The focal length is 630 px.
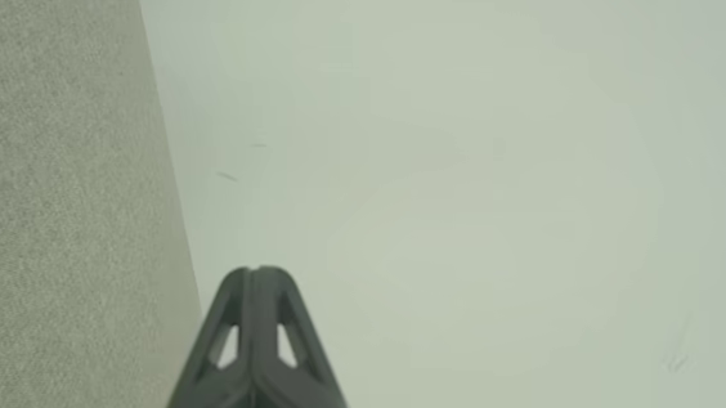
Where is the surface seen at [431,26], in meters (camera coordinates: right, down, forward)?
(0.054, -0.149, 0.548)

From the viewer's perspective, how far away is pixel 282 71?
560 millimetres

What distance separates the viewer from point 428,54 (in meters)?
0.561

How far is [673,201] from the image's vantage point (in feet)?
2.095

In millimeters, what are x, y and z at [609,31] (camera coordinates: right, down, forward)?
(196, -140, 556)

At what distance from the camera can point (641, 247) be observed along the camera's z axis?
2.188 feet

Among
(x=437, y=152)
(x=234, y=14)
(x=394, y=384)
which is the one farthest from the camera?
(x=394, y=384)

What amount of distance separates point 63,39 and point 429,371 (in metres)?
0.628

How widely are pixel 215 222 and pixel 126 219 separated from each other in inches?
15.25

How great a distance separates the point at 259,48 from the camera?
0.549m

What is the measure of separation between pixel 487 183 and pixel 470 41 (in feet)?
0.454

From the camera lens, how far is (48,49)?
191 mm

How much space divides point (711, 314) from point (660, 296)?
0.057 m

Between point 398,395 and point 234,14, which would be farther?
point 398,395

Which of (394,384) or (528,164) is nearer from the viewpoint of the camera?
(528,164)

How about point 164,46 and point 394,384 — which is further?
point 394,384

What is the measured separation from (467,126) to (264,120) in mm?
184

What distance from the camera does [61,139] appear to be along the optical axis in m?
0.199

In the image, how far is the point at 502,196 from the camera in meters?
0.635

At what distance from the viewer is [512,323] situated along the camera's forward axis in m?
0.717

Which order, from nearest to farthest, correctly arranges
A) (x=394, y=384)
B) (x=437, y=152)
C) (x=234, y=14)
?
(x=234, y=14)
(x=437, y=152)
(x=394, y=384)

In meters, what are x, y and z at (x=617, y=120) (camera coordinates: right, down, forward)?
(0.216, -0.073, 0.597)

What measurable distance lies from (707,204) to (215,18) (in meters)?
0.479
